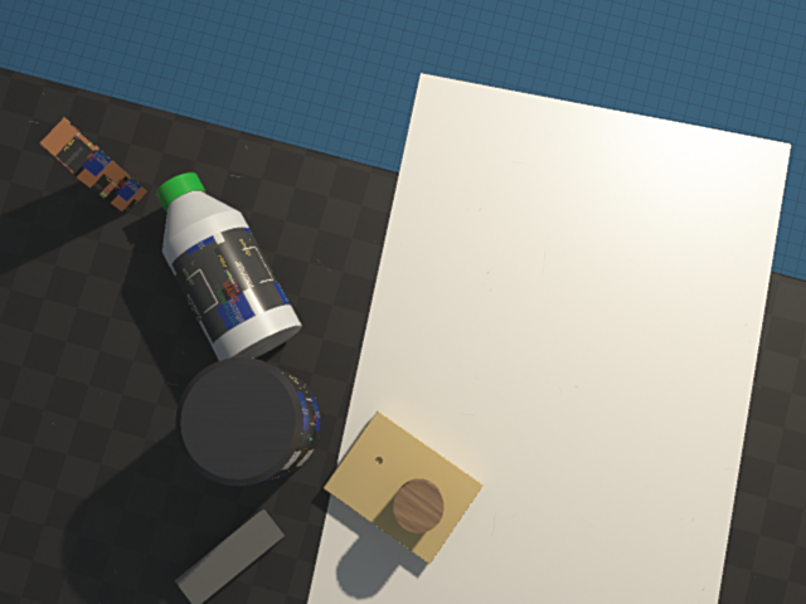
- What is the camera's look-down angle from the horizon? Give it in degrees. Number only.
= 82
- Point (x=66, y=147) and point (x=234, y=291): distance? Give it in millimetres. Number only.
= 133
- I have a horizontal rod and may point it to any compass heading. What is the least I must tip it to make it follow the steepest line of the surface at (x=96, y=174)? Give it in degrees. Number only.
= 90
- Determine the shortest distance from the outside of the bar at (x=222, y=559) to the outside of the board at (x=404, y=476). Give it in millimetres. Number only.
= 41
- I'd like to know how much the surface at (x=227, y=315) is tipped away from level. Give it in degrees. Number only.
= 15
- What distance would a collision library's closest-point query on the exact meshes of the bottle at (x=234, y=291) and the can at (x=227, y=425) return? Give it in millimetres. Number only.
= 7
